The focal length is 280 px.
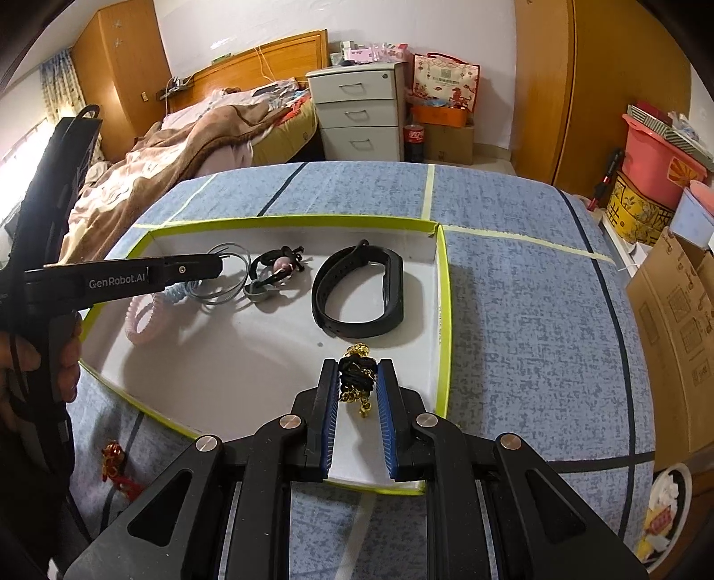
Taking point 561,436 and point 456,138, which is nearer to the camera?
point 561,436

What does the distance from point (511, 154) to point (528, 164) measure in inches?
17.33

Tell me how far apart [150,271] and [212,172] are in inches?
26.94

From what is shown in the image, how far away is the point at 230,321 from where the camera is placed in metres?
0.171

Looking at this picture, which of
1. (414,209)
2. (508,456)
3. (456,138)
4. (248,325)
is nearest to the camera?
(508,456)

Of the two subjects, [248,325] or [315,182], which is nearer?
[248,325]

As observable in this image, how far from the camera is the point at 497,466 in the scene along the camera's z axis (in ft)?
0.188

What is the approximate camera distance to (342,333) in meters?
0.148

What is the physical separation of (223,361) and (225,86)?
6.725ft

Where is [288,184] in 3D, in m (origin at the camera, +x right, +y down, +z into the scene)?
(-0.074, -0.130, 0.282)

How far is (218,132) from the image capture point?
66.4 cm

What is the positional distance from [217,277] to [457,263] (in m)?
0.180

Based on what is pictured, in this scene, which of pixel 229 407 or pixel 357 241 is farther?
pixel 357 241

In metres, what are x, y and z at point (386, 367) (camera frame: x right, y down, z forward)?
(0.013, 0.027, 0.109)

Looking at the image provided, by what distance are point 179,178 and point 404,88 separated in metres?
1.100

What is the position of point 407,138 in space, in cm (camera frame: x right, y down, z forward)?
(26.3, -80.5, 118.9)

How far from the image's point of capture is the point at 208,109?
1.160 meters

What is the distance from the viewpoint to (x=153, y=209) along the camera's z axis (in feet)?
1.060

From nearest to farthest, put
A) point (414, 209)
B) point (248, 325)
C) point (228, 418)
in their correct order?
point (228, 418) < point (248, 325) < point (414, 209)

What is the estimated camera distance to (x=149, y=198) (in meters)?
0.537

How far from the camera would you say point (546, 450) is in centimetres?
9.7

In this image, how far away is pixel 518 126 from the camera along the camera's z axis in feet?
3.332

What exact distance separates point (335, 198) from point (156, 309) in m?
0.183
